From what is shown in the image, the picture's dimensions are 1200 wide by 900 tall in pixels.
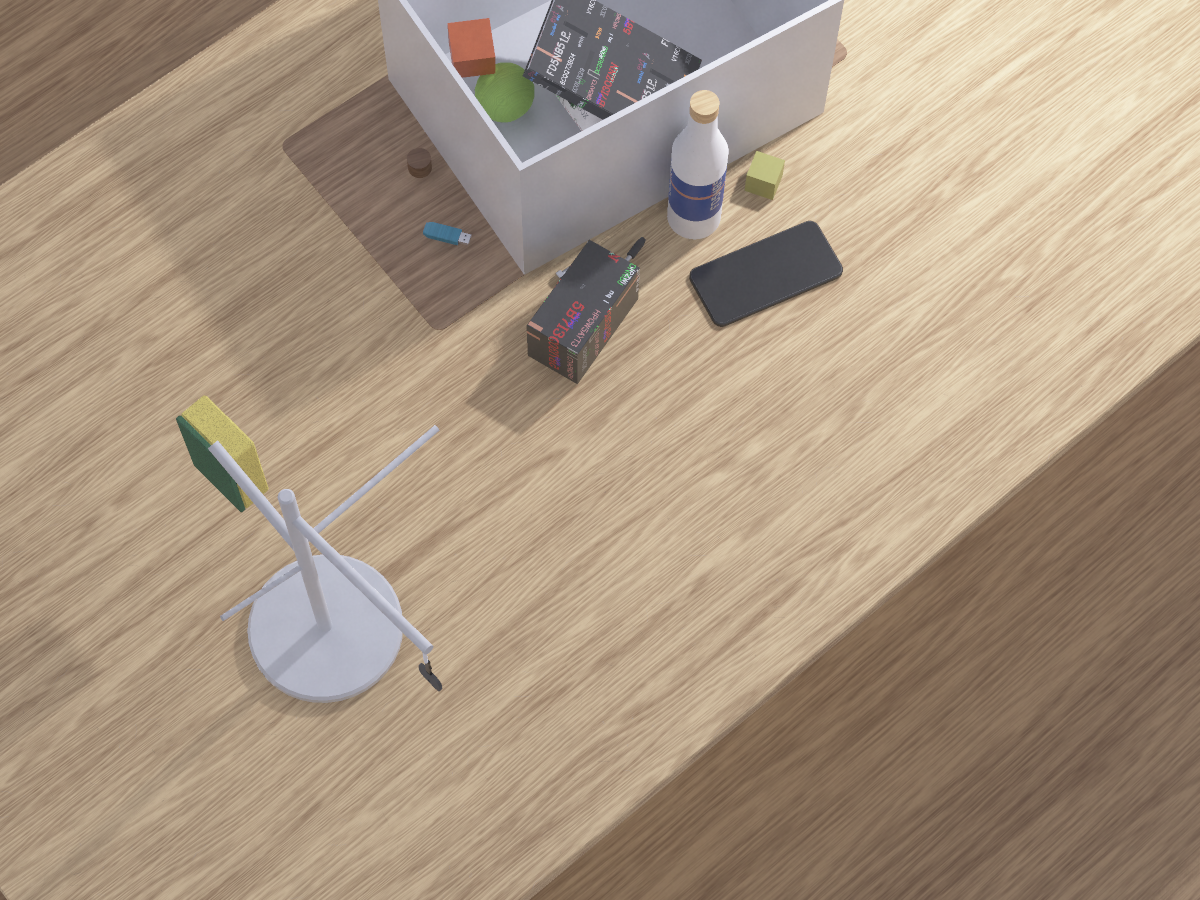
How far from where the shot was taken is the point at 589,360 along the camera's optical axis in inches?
95.30

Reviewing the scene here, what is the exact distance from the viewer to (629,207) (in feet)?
8.173

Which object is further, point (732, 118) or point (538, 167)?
point (732, 118)

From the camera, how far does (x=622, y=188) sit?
244.3 cm

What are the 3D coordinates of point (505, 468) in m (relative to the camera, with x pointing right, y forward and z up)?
(-0.100, 2.388, -0.020)

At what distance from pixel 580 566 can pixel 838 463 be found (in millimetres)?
298

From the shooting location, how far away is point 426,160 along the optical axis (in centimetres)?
251.7

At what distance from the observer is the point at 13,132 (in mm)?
3335

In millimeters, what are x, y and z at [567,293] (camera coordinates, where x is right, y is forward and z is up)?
(-35, 2392, 166)

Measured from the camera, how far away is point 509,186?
2348mm

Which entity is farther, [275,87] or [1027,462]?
[275,87]

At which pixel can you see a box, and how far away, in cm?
[583,311], 238.4 cm

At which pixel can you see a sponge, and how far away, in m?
[219,428], 2.143 m

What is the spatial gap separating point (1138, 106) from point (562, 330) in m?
0.739

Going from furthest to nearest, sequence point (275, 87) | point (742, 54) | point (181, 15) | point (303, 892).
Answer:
point (181, 15) → point (275, 87) → point (742, 54) → point (303, 892)

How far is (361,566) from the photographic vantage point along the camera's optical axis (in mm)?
2326

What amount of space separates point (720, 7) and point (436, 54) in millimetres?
434

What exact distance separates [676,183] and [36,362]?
0.718 meters

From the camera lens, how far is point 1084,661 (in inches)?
118.68
